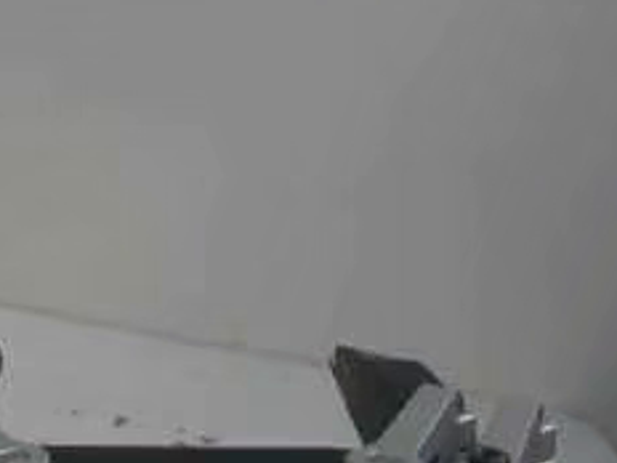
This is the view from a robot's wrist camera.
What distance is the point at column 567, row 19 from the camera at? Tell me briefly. Maybe 662 mm.
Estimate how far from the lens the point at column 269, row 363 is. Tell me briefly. Approximately 696 mm.
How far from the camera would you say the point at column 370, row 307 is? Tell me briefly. About 708 mm.
